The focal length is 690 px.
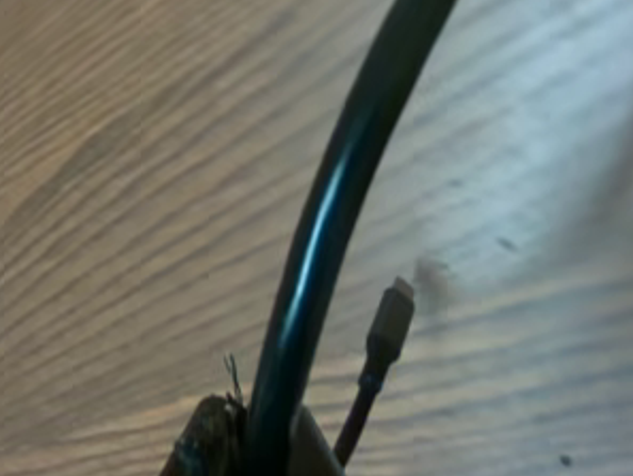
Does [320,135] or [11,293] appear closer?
[320,135]

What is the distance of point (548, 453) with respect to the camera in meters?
0.231

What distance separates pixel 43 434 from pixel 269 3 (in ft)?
0.787

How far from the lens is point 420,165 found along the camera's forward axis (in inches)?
9.01

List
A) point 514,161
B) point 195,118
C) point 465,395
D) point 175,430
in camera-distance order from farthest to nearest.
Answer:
point 175,430, point 195,118, point 465,395, point 514,161

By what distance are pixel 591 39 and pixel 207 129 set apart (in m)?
0.137

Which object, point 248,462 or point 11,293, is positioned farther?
point 11,293

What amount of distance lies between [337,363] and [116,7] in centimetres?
16.5

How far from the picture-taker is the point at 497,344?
231 millimetres

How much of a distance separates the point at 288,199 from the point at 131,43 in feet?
0.304

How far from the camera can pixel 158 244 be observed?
11.23 inches

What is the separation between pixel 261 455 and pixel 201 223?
0.663ft

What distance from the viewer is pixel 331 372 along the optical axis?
10.26 inches

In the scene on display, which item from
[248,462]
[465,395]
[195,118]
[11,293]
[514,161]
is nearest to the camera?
[248,462]

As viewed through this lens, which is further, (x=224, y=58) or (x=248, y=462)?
(x=224, y=58)

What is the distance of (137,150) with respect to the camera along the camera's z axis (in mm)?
280

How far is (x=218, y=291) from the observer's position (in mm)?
276

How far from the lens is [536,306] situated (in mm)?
222

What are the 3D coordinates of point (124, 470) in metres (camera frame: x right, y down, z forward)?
(-0.089, 0.106, 0.322)

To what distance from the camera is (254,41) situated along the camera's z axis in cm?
24.6

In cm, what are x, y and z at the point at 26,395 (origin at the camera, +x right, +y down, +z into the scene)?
(-14.6, 7.9, 34.4)

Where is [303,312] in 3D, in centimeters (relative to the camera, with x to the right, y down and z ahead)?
(-0.2, 0.8, 7.9)

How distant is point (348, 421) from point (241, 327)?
0.179 feet
